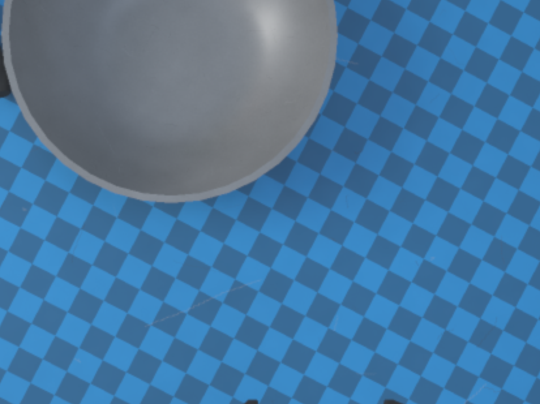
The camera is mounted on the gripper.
(1) Roughly how far is point x=397, y=67 from the bowl @ x=170, y=43 in the actual scene?
Solution: 11.1 cm
(2) Checking: how far is the bowl @ x=170, y=43 from my camera right now?
Solution: 26.7 cm
(3) Report the point-to-point distance between point x=315, y=197 and point x=37, y=9.
Solution: 15.2 cm
(4) Depth of point x=136, y=235 from the viewer?
Solution: 26.1 cm
(5) Tell me the distance from the viewpoint to point x=294, y=1.
Solution: 25.9 cm
(6) the camera and point x=315, y=197 less than 20 cm apart?
Solution: No
